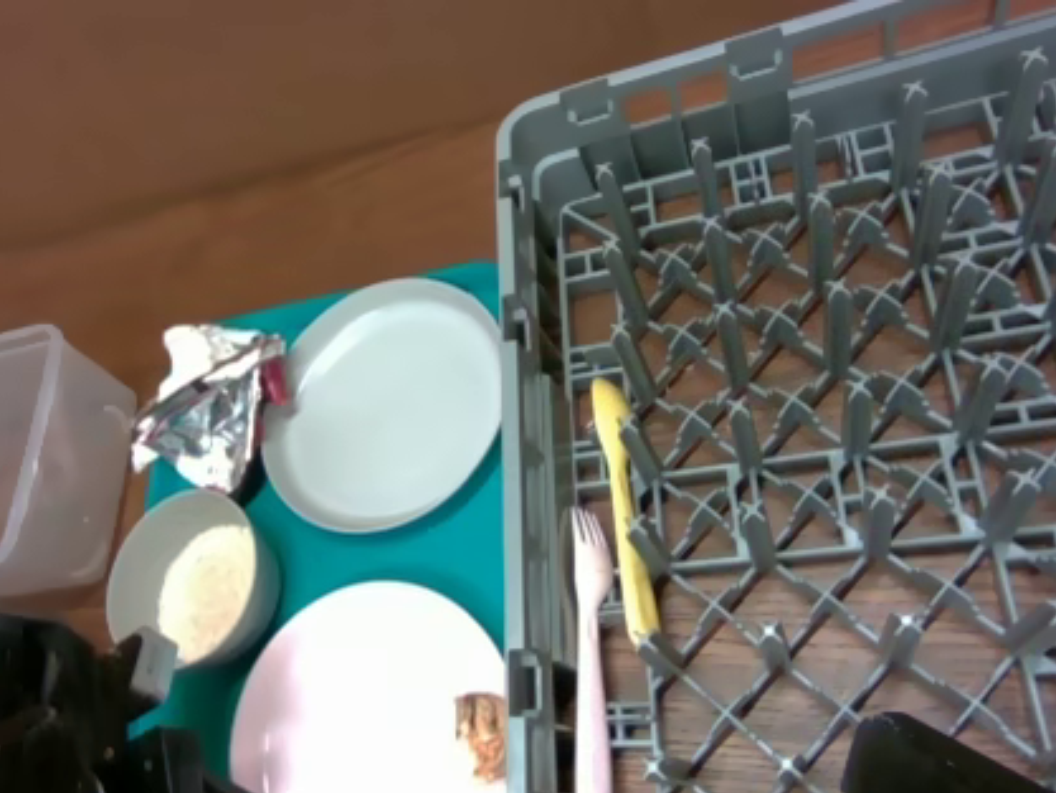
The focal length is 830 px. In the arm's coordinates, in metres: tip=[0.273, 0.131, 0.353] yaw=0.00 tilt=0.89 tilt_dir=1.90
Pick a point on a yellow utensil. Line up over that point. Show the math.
Yellow utensil: at (611, 409)
Where the gripper would land: (732, 787)
Gap right in the image ~ -0.041 m
Gap up in the image ~ 0.198 m
Image right, in the arm's axes = (cos(yaw), sin(yaw)) = (cos(0.00), sin(0.00)) = (1.000, 0.000)
Image up, in the arm's axes = (-sin(yaw), cos(yaw)) = (0.000, 1.000)
Move = gap right * image right + gap up * image up = -0.041 * (1.000, 0.000) + 0.198 * (0.000, 1.000) = (-0.041, 0.198) m
Goal = tip + move = (0.273, 0.131) + (-0.041, 0.198) = (0.232, 0.329) m
Distance to move = sqrt((-0.041)**2 + 0.198**2) = 0.202 m
Lined up already (within 0.02 m)? 0.202 >= 0.02, so no
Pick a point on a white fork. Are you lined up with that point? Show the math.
White fork: at (596, 568)
Where the gripper would land: (732, 787)
Gap right in the image ~ -0.056 m
Gap up in the image ~ 0.109 m
Image right, in the arm's axes = (cos(yaw), sin(yaw)) = (cos(0.00), sin(0.00)) = (1.000, 0.000)
Image up, in the arm's axes = (-sin(yaw), cos(yaw)) = (0.000, 1.000)
Move = gap right * image right + gap up * image up = -0.056 * (1.000, 0.000) + 0.109 * (0.000, 1.000) = (-0.056, 0.109) m
Goal = tip + move = (0.273, 0.131) + (-0.056, 0.109) = (0.217, 0.240) m
Distance to move = sqrt((-0.056)**2 + 0.109**2) = 0.123 m
Lined up (within 0.02 m)? 0.123 >= 0.02, so no
